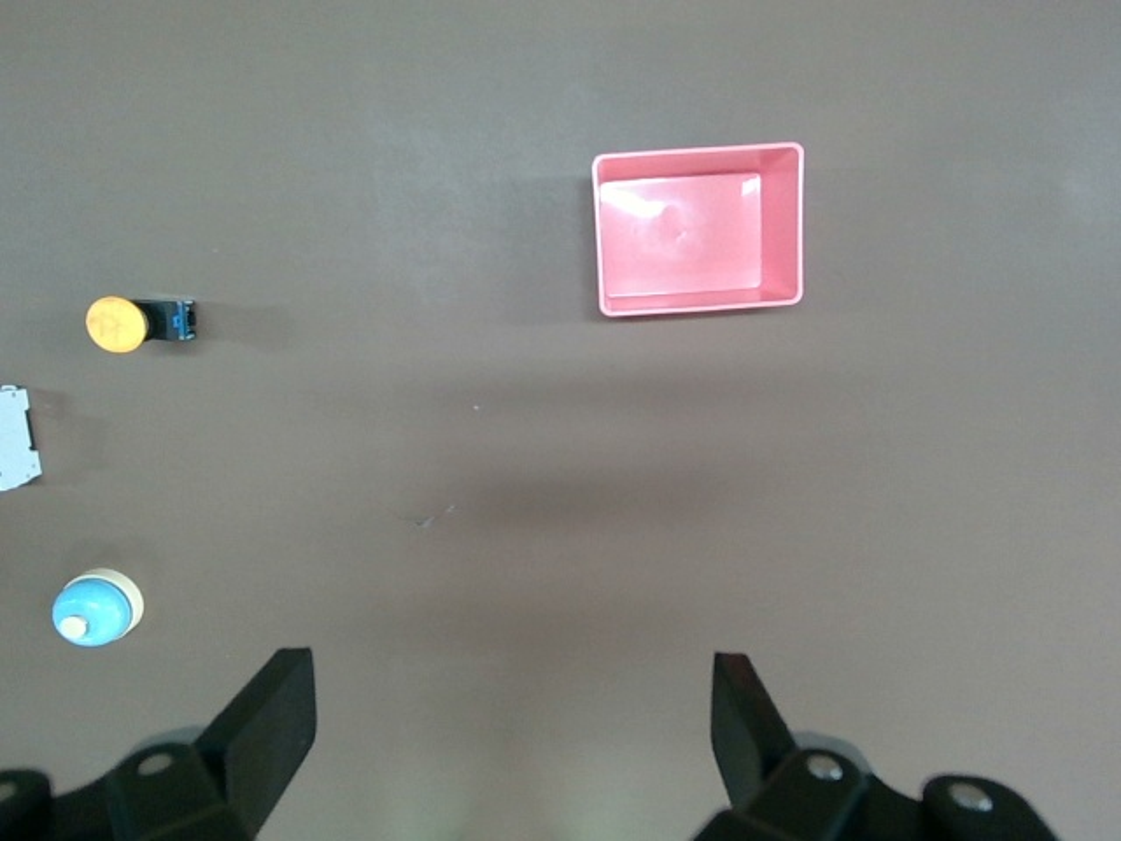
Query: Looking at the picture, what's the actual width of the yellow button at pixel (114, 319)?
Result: 41 mm
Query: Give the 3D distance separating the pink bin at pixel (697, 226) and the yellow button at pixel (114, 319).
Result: 428 mm
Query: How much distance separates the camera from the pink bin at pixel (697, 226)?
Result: 531 mm
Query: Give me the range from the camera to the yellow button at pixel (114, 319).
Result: 462 mm
